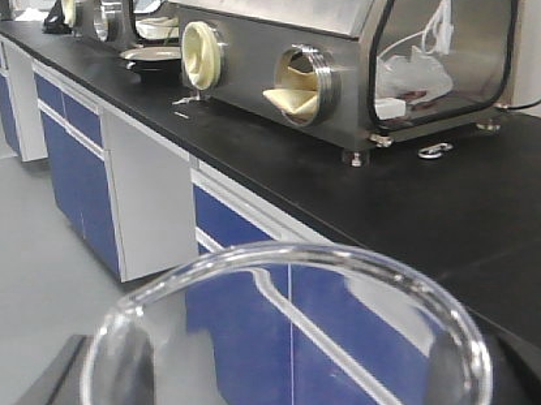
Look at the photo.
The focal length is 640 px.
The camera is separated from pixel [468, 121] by 1.306 m.
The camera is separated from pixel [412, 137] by 1.225 m.
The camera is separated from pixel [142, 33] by 2.223 m.
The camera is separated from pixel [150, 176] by 2.067 m.
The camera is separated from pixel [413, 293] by 0.119 m.
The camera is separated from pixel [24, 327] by 2.079 m.
